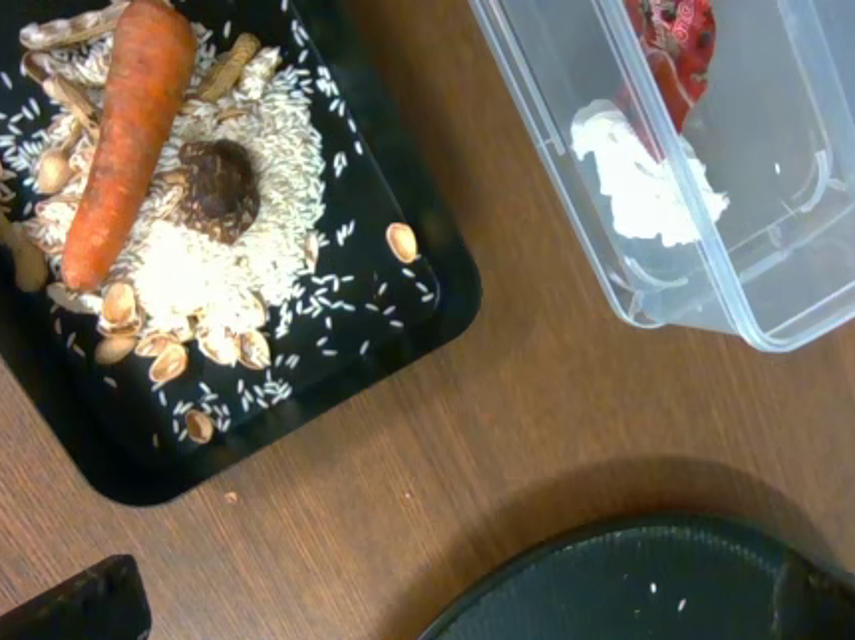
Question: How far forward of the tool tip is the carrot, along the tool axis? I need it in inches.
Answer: Roughly 8.5 inches.

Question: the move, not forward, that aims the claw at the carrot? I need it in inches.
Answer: Translate 5.0 inches to the left and 2.7 inches up.

